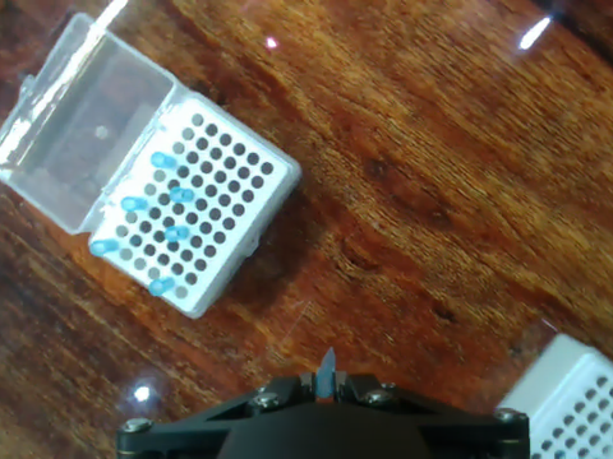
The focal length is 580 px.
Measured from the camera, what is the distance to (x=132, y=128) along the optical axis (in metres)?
0.425

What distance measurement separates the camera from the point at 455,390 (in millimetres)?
418

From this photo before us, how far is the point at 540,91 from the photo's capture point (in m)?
0.401

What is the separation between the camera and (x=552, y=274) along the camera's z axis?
1.338 ft

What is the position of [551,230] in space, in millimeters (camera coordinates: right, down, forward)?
(175, 0, 406)

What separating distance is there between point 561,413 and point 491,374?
2.56 inches

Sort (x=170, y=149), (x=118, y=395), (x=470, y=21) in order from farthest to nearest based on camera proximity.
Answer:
(x=118, y=395) → (x=470, y=21) → (x=170, y=149)

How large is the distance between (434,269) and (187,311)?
0.576 feet

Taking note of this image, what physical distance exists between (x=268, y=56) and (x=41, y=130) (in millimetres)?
174

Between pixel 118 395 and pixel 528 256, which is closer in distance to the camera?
pixel 528 256

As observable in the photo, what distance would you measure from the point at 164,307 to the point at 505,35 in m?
0.314

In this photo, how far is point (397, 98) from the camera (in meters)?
0.409

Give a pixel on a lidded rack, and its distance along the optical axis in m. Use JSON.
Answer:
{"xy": [203, 209], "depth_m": 0.367}

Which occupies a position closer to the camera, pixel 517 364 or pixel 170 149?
pixel 170 149

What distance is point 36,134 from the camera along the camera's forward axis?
16.95 inches

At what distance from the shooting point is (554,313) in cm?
40.9

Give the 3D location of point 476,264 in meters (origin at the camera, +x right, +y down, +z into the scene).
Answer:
(0.123, 0.025, 0.412)

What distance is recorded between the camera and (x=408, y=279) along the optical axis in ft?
1.365
